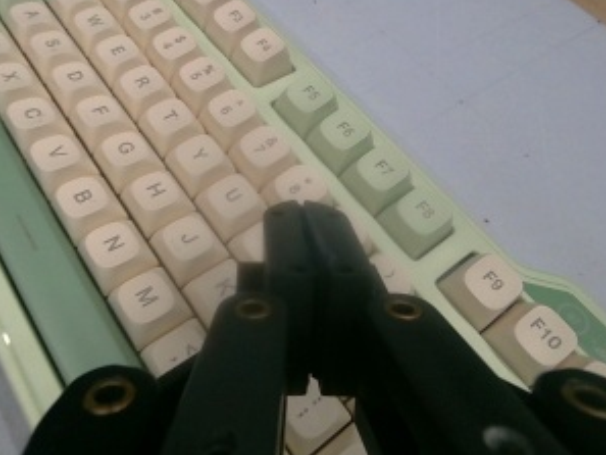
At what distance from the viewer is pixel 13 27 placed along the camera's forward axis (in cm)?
15.6

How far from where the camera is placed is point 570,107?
0.827ft

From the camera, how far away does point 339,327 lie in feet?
0.258

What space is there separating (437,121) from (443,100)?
0.016 meters

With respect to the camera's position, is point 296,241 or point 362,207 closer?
point 296,241

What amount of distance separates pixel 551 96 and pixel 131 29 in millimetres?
219

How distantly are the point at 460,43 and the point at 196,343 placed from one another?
23.2 centimetres

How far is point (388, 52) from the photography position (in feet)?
0.798

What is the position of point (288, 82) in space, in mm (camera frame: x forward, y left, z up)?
(169, 6, 55)

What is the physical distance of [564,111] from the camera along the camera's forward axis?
24.9 cm

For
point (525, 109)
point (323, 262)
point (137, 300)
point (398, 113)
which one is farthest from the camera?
point (525, 109)

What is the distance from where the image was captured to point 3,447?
4.53 inches

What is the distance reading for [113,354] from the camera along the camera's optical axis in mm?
109

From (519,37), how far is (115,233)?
0.266 m

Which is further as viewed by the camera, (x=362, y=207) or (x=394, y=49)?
(x=394, y=49)

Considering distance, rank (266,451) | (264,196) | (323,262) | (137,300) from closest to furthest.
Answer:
(266,451) < (323,262) < (137,300) < (264,196)

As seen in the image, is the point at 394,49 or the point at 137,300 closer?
the point at 137,300

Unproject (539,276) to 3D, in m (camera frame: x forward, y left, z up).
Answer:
(0.149, -0.076, -0.016)

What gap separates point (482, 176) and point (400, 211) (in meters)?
0.089

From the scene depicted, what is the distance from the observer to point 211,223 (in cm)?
13.5

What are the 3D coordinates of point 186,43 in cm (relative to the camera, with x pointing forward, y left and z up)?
(16.1, 4.3, 6.8)

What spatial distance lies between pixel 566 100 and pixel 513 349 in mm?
184

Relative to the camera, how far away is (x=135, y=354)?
0.373ft
